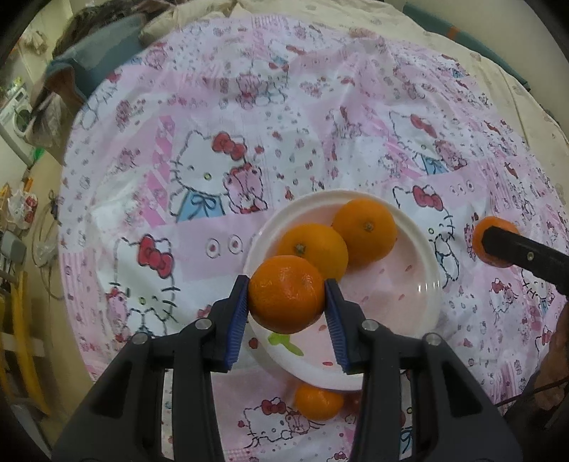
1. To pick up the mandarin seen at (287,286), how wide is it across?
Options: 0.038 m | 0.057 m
0.038 m
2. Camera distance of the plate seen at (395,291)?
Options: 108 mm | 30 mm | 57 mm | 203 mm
203 mm
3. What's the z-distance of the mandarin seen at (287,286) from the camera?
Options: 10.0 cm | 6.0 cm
10.0 cm
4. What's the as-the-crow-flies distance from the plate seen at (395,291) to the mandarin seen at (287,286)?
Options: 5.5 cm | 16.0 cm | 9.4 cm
16.0 cm
